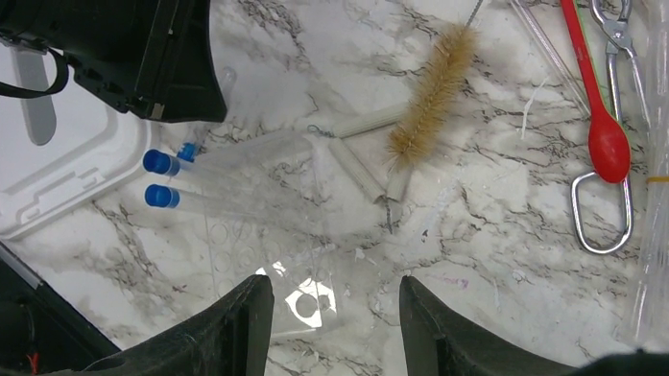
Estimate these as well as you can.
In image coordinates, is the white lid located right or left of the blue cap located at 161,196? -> left
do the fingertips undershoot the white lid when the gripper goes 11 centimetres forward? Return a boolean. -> true
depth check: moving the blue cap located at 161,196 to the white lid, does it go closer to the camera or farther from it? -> farther
